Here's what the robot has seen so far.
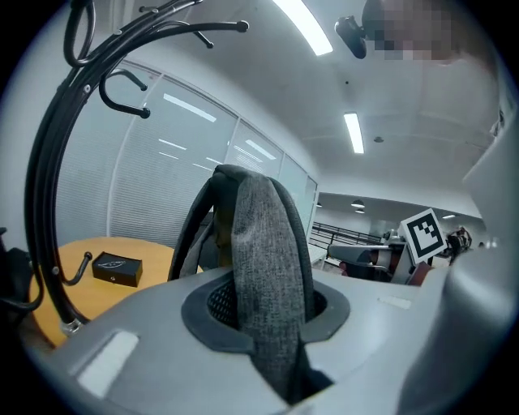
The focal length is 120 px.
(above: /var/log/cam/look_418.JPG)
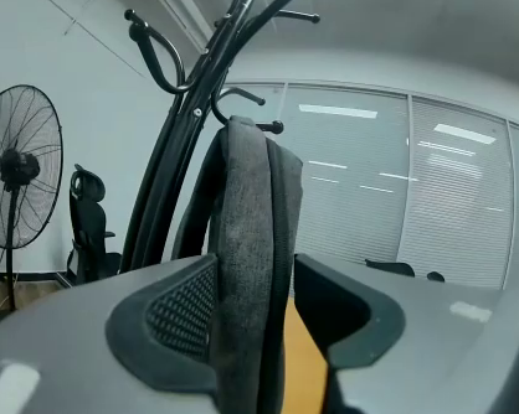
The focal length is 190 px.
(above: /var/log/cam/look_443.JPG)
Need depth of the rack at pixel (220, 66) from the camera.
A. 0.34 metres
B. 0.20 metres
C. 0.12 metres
B. 0.20 metres
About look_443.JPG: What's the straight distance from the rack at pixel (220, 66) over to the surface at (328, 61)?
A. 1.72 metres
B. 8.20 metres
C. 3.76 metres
A. 1.72 metres
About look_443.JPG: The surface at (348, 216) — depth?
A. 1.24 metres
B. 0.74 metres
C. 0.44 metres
A. 1.24 metres
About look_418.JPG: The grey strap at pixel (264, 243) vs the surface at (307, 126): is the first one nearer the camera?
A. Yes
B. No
A. Yes
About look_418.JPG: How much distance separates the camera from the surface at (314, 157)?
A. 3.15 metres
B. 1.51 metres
A. 3.15 metres
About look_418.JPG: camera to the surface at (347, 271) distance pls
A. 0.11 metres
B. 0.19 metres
B. 0.19 metres
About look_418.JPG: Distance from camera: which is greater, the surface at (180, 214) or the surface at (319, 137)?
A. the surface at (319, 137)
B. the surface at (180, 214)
A. the surface at (319, 137)
